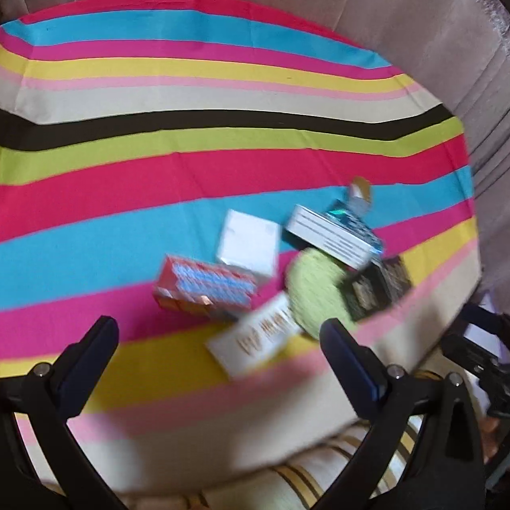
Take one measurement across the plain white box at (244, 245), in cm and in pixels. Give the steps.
Actual size ~ 4.0 cm
Opposite edges: (220, 239), (277, 255)
Size in the image = sqrt((277 - 220)**2 + (255 - 239)**2) = 59 px
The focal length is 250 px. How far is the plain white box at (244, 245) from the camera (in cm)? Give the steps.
Distance from the camera = focal length * actual size / size in the image = 250 * 4.0 / 59 = 16.9 cm
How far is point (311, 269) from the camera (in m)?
0.175
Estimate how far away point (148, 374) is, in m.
0.145
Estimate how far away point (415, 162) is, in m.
0.364
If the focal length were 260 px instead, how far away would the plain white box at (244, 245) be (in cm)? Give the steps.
Distance from the camera = focal length * actual size / size in the image = 260 * 4.0 / 59 = 17.6 cm
